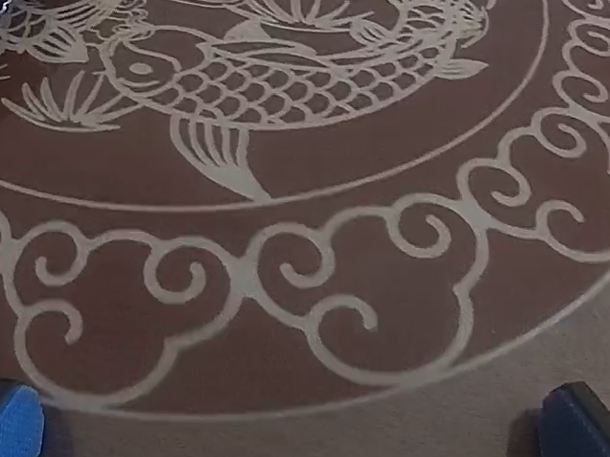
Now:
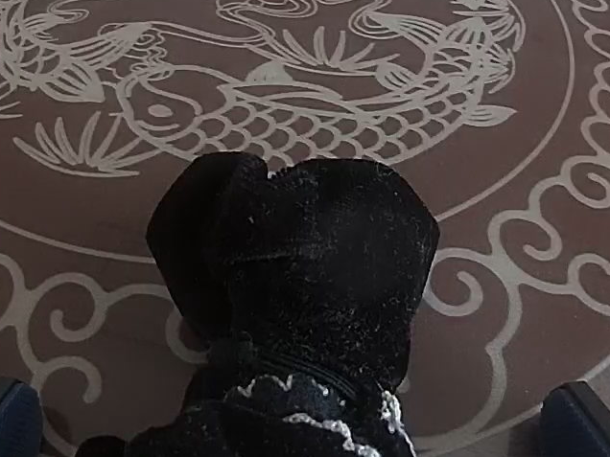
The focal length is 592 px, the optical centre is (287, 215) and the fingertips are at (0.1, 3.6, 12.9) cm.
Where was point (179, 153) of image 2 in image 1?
[158, 107]
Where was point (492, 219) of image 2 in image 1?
[461, 166]
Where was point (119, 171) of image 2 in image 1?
[101, 125]
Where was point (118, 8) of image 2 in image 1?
out of view
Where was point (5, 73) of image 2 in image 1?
out of view
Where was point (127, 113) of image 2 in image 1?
[109, 71]
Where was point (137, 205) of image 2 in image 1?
[118, 157]
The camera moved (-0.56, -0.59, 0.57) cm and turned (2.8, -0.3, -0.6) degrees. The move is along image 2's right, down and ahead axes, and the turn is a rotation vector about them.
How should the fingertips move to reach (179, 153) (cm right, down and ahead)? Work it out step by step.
Match in image 1: (158, 107)
Lens distortion: too large to triangulate
Depth by eye ≈ 15.5 cm
Right of the camera = (x − centre x) × depth / focal length = (179 − 287) × 15.5 / 592 = -2.8 cm
Down from the camera = (y − centre y) × depth / focal length = (153 − 215) × 15.5 / 592 = -1.6 cm
From the fingertips = (right, down, depth) − fingertips = (-2.8, -1.6, 15.5) − (0.1, 3.6, 12.9) = (-2.9, -5.2, 2.6) cm
Would the fingertips close on that exact spot? no
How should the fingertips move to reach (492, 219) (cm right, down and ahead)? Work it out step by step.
Match in image 1: (461, 166)
Lens distortion: too large to triangulate
Depth by eye ≈ 14.2 cm
Right of the camera ≈ 5.1 cm
Down from the camera ≈ 0.1 cm
From the fingertips = (right, down, depth) − fingertips = (5.1, 0.1, 14.2) − (0.1, 3.6, 12.9) = (5.0, -3.5, 1.3) cm
Would the fingertips close on that exact spot? no
